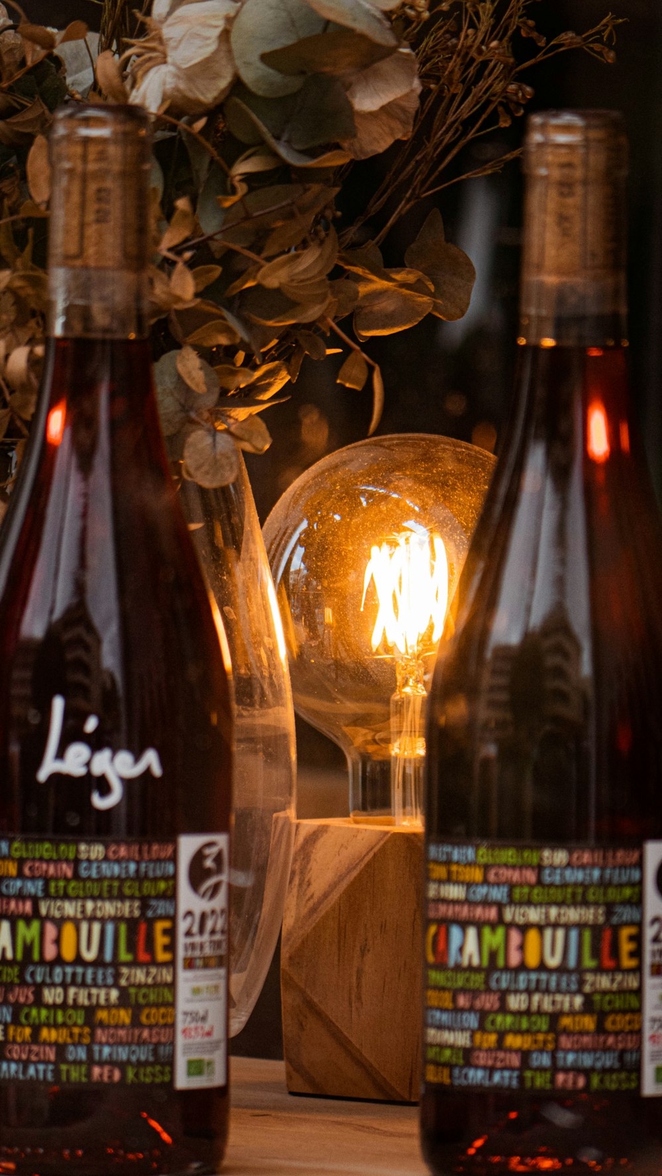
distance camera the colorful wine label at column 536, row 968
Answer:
65.7 centimetres
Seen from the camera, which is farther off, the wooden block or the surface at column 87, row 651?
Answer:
the wooden block
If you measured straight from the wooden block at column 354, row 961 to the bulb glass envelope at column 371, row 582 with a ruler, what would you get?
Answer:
13.2 centimetres
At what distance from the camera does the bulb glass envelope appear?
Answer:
85.3 centimetres
